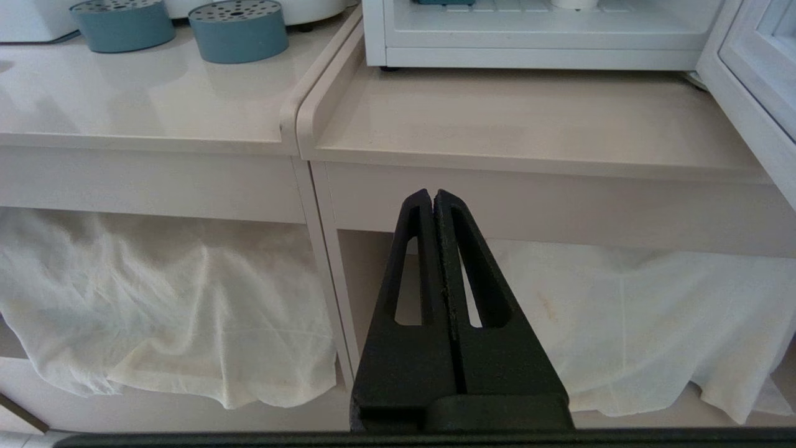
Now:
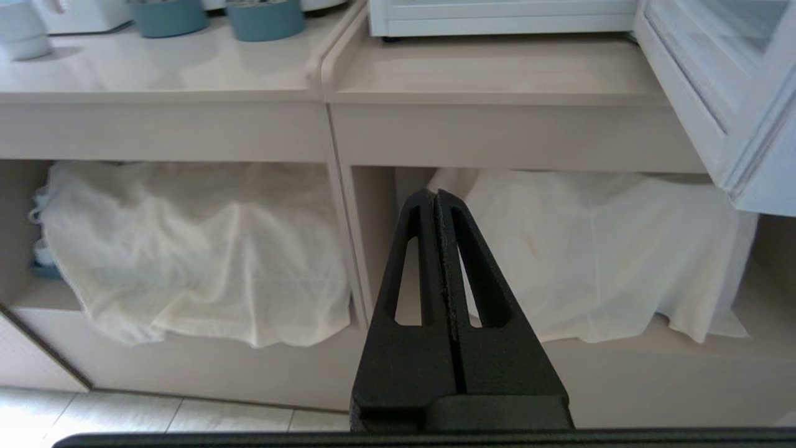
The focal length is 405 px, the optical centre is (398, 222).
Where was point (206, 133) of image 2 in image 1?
[155, 185]
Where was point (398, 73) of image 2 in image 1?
[400, 120]
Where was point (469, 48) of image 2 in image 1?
[489, 85]
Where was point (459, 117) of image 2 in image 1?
[477, 184]
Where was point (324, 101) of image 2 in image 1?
[302, 158]
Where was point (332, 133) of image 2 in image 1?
[313, 192]
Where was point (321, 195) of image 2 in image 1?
[306, 237]
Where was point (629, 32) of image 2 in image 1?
[690, 72]
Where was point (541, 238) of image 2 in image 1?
[560, 301]
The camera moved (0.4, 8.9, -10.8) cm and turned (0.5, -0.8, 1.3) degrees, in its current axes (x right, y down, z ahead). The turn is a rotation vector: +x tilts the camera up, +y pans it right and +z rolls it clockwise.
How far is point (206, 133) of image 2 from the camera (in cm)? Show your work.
Same point in image 1: (155, 185)
Lens distortion: small
Without the rotation = (155, 185) rotated by (-0.5, 0.8, -1.3) degrees = (162, 194)
Disparity in y = 194 - 133 = 61 px
Pixels from centre = 194 - 222 = -28 px
Depth = (focal length * move down - pixels from centre * move ahead) / disparity = (405 * 8.9 - (-28) * (-10.8)) / 61 = (3604.5 - 302.4) / 61 = 3302.1 / 61 = 54.1 cm
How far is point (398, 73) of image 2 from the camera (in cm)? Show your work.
Same point in image 1: (400, 120)
Lens distortion: small
Without the rotation = (400, 120) rotated by (-0.5, 0.8, -1.3) degrees = (403, 124)
Disparity in y = 124 - 73 = 51 px
Pixels from centre = 124 - 222 = -98 px
Depth = (focal length * move down - pixels from centre * move ahead) / disparity = (405 * 8.9 - (-98) * (-10.8)) / 51 = (3604.5 - 1058.4) / 51 = 2546.1 / 51 = 49.9 cm
